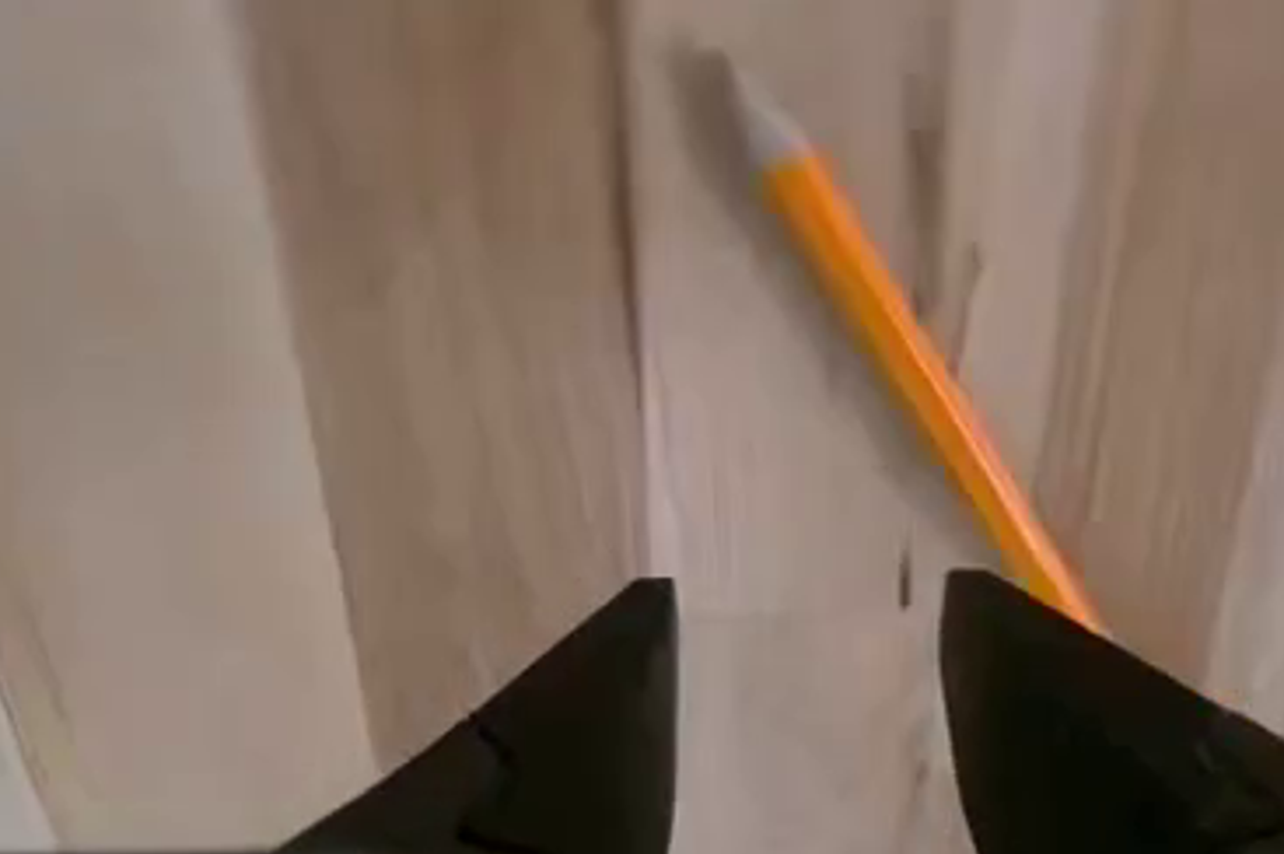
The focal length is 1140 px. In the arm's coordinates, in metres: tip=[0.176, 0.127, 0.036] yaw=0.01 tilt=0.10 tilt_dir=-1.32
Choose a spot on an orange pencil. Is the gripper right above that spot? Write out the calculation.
Orange pencil: pixel (897, 376)
Where the gripper would land: (787, 413)
Offset right in the picture: about 0.014 m
Offset up in the picture: about 0.006 m
Picture right, in the arm's axes = (cos(yaw), sin(yaw)) = (cos(0.01), sin(0.01)) = (1.000, 0.010)
Picture up, in the arm's axes = (-sin(yaw), cos(yaw)) = (-0.010, 1.000)
Move = offset right * picture right + offset up * picture up = 0.014 * (1.000, 0.010) + 0.006 * (-0.010, 1.000) = (0.014, 0.006) m
Goal = tip + move = (0.176, 0.127) + (0.014, 0.006) = (0.190, 0.133) m
Distance to move = sqrt(0.014^2 + 0.006^2) = 0.015 m
Lined up (within 0.02 m)? 0.015 < 0.02, so yes
